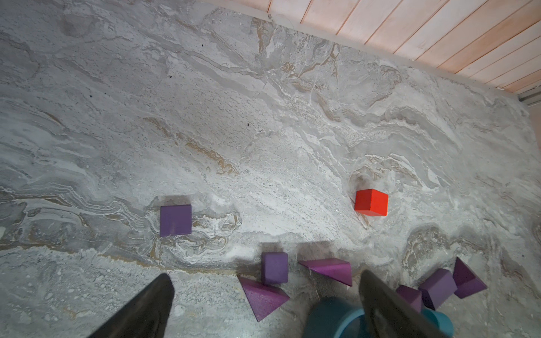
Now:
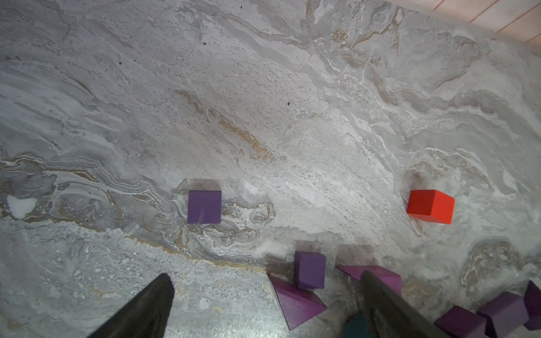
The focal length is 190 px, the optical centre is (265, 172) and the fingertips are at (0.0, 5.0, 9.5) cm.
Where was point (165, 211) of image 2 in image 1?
[138, 227]
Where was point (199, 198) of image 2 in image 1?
[170, 212]
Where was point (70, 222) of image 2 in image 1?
[41, 247]
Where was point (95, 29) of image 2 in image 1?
[66, 67]
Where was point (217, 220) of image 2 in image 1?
[188, 231]
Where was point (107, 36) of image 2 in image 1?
[77, 72]
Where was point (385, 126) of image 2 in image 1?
[331, 139]
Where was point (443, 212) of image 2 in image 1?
[380, 207]
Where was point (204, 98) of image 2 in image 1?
[171, 123]
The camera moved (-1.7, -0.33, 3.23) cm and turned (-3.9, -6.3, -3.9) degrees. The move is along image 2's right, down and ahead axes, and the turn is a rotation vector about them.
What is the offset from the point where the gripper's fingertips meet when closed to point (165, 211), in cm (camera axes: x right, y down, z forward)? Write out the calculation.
In image 1: (138, 227)
Lens distortion: small
Without the rotation = (138, 227) rotated by (3.9, 6.3, 3.9) degrees = (165, 203)
Disparity in y = 203 - 211 = -8 px, too small to triangulate
Estimated depth: about 18.3 cm
Right of the camera: about -9.6 cm
Down from the camera: about 3.5 cm
From the fingertips = (right, down, depth) - fingertips = (-9.6, 3.5, 18.3) - (0.0, 5.0, 9.5) = (-9.6, -1.5, 8.8) cm
Between the fingers? no
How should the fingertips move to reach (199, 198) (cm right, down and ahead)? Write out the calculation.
In image 1: (170, 212)
Lens distortion: small
Without the rotation = (170, 212) rotated by (3.9, 6.3, 3.9) degrees = (194, 192)
Disparity in y = 192 - 198 = -6 px, too small to triangulate
Estimated depth: about 17.7 cm
Right of the camera: about -6.2 cm
Down from the camera: about 2.2 cm
From the fingertips = (right, down, depth) - fingertips = (-6.2, 2.2, 17.7) - (0.0, 5.0, 9.5) = (-6.2, -2.8, 8.2) cm
Between the fingers? no
